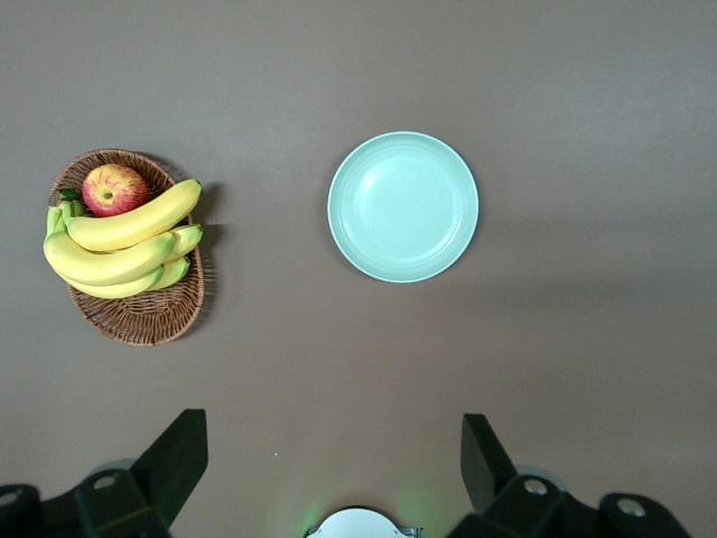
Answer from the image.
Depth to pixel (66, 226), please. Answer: Looks like 0.555m.
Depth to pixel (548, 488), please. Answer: Looks like 0.104m.
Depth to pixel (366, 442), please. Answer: Looks like 0.687m.
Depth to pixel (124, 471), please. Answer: Looks like 0.111m.
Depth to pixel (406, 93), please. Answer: Looks like 0.564m.
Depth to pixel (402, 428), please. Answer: Looks like 0.677m.
